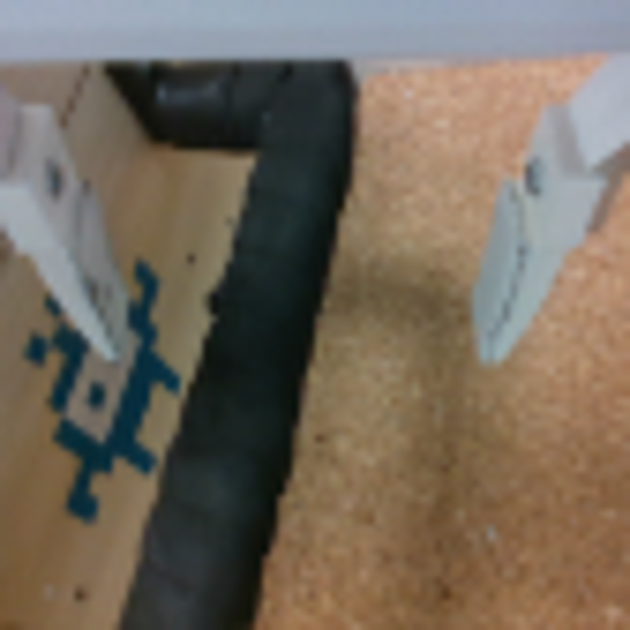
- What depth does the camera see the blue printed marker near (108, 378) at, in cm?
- 25.8 centimeters
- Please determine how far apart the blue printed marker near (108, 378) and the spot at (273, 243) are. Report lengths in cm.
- 8.4 centimeters
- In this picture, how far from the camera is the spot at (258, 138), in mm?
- 255 millimeters
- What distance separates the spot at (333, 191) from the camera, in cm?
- 22.3 centimeters
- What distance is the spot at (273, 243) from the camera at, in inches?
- 8.3 inches
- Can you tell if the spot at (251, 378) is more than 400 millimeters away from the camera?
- no
